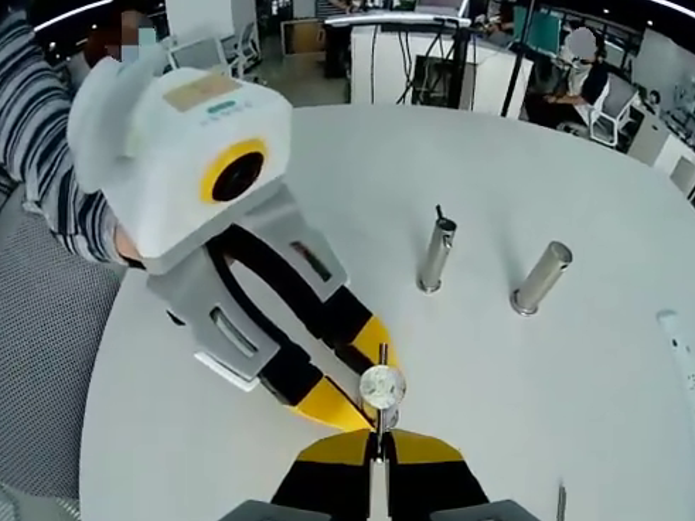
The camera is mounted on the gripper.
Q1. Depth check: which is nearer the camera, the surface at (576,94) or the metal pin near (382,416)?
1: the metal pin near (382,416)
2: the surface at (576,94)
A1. 1

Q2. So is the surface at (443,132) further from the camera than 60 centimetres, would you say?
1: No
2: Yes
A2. 1

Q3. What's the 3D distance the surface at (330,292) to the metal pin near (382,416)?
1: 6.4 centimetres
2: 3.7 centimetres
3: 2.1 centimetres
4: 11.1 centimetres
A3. 1

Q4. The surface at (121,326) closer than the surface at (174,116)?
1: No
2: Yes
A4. 1

